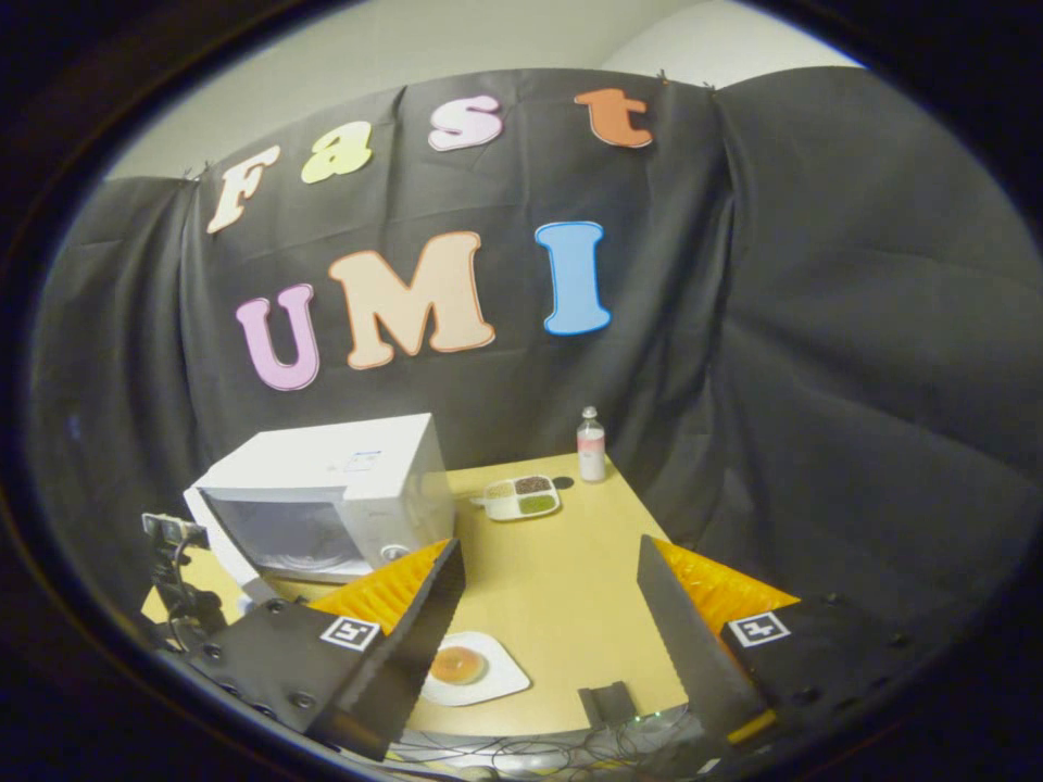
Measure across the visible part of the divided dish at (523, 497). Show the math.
Actual size ≈ 17.6 cm
Edge pixels: (478, 503), (557, 494)
Size in the image = √((557 − 478)² + (503 − 494)²) = 80 px
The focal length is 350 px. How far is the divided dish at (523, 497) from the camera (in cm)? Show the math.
Depth = focal length × actual size / size in the image = 350 × 17.6 / 80 = 77.0 cm
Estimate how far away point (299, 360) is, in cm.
71.2
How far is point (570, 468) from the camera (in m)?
0.848
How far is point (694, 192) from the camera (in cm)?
70.8
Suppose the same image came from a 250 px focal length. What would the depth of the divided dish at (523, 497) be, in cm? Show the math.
Depth = focal length × actual size / size in the image = 250 × 17.6 / 80 = 55.0 cm
